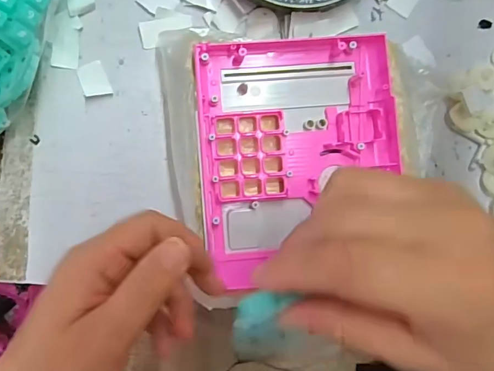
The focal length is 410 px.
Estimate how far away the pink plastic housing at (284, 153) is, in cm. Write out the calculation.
Opposite edges: (247, 41), (245, 290)
Real size ≈ 17.3 cm
Size in pixels = √((247 - 245)² + (290 - 41)²) = 249 px
Distance = focal length · real size / size in pixels = 410 · 17.3 / 249 = 28.5 cm
